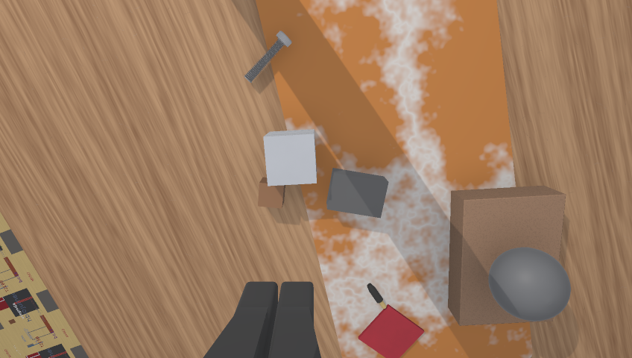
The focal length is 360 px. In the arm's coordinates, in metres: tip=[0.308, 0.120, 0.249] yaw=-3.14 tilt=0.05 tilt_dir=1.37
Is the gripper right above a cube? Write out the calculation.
Cube: pixel (291, 157)
Spot straight below the gripper: (303, 161)
Gap right in the image ≈ -0.012 m
Gap up in the image ≈ 0.004 m
Image right, in the arm's axes = (cos(yaw), sin(yaw)) = (cos(-3.14), sin(-3.14)) = (-1.000, -0.002)
Image up, in the arm's axes = (-sin(yaw), cos(yaw)) = (0.002, -1.000)
Move = gap right × image right + gap up × image up = -0.012 × (-1.000, -0.002) + 0.004 × (0.002, -1.000) = (0.012, -0.004) m
Goal = tip + move = (0.308, 0.120) + (0.012, -0.004) = (0.320, 0.116) m
Distance to move = √(0.012² + (-0.004)²) = 0.013 m
Lined up (within 0.02 m)? 0.013 < 0.02, so yes
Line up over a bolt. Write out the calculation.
Bolt: pixel (268, 56)
Spot straight below the gripper: (303, 161)
Gap right in the image ≈ -0.036 m
Gap up in the image ≈ 0.097 m
Image right, in the arm's axes = (cos(yaw), sin(yaw)) = (cos(-3.14), sin(-3.14)) = (-1.000, -0.002)
Image up, in the arm's axes = (-sin(yaw), cos(yaw)) = (0.002, -1.000)
Move = gap right × image right + gap up × image up = -0.036 × (-1.000, -0.002) + 0.097 × (0.002, -1.000) = (0.036, -0.097) m
Goal = tip + move = (0.308, 0.120) + (0.036, -0.097) = (0.344, 0.023) m
Distance to move = √(0.036² + (-0.097)²) = 0.103 m
Lined up before the move (within 0.02 m)? 0.103 ≥ 0.02, so no
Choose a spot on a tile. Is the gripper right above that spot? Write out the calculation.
Tile: pixel (390, 333)
Spot straight below the gripper: (303, 161)
Gap right in the image ≈ 0.101 m
Gap up in the image ≈ -0.215 m
Image right, in the arm's axes = (cos(yaw), sin(yaw)) = (cos(-3.14), sin(-3.14)) = (-1.000, -0.002)
Image up, in the arm's axes = (-sin(yaw), cos(yaw)) = (0.002, -1.000)
Move = gap right × image right + gap up × image up = 0.101 × (-1.000, -0.002) + (-0.215) × (0.002, -1.000) = (-0.101, 0.215) m
Goal = tip + move = (0.308, 0.120) + (-0.101, 0.215) = (0.207, 0.335) m
Distance to move = √((-0.101)² + 0.215²) = 0.238 m
Lined up (within 0.02 m)? 0.238 ≥ 0.02, so no
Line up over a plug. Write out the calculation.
Plug: pixel (376, 295)
Spot straight below the gripper: (303, 161)
Gap right in the image ≈ 0.081 m
Gap up in the image ≈ -0.162 m
Image right, in the arm's axes = (cos(yaw), sin(yaw)) = (cos(-3.14), sin(-3.14)) = (-1.000, -0.002)
Image up, in the arm's axes = (-sin(yaw), cos(yaw)) = (0.002, -1.000)
Move = gap right × image right + gap up × image up = 0.081 × (-1.000, -0.002) + (-0.162) × (0.002, -1.000) = (-0.081, 0.162) m
Goal = tip + move = (0.308, 0.120) + (-0.081, 0.162) = (0.227, 0.282) m
Distance to move = √((-0.081)² + 0.162²) = 0.181 m
Lined up before the move (within 0.02 m)? 0.181 ≥ 0.02, so no
